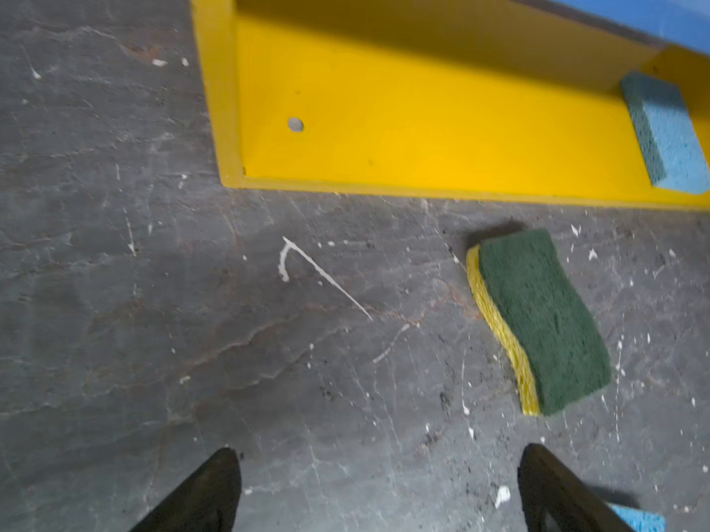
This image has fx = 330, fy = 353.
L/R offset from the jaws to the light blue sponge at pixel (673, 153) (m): 0.284 right
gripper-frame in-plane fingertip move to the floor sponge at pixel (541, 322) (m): 0.105 right / 0.031 down
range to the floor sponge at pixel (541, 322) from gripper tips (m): 0.163
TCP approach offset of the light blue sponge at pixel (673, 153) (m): 0.278
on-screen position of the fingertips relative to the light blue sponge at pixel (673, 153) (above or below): below
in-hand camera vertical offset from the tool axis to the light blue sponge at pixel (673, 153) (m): 0.049 up
